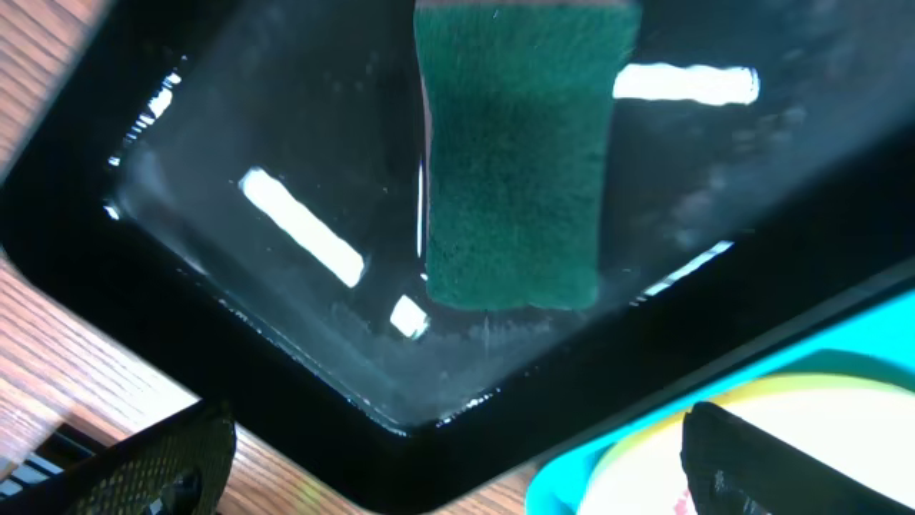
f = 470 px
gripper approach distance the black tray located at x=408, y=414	9.3 cm
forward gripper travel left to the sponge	7.8 cm
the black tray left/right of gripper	left
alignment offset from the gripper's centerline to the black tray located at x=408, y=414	left 2.3 cm / down 8.9 cm
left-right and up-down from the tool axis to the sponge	right 2.3 cm / up 4.7 cm
